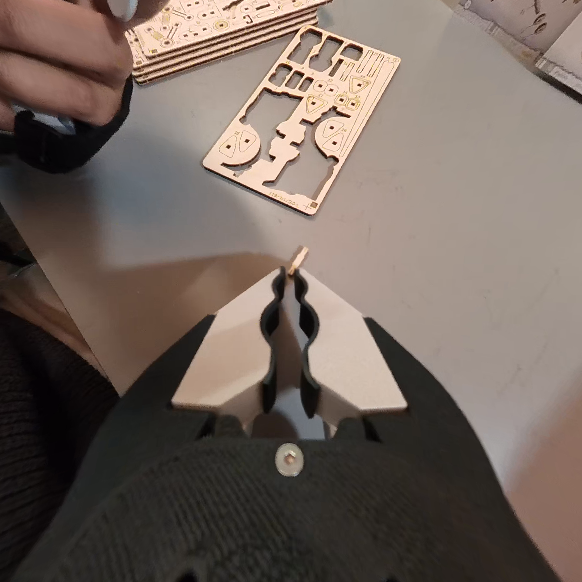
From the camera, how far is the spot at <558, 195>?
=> 170 mm
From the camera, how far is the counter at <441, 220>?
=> 166 mm
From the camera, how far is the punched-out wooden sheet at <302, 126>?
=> 185 mm
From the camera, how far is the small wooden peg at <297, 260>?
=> 155 mm
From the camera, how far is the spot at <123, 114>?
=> 138 mm
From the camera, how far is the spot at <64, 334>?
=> 223 mm
